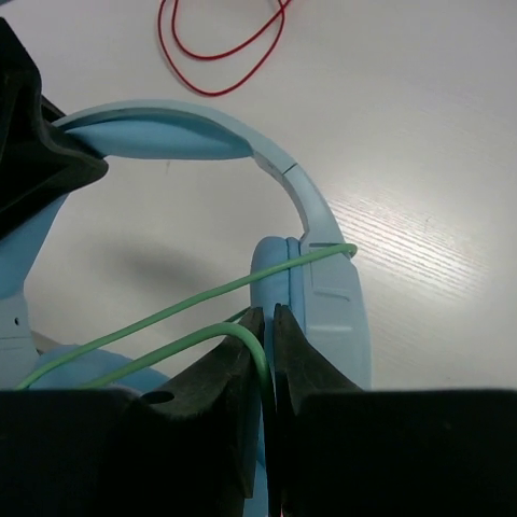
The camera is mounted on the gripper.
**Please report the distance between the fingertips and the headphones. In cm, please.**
~10.8 centimetres

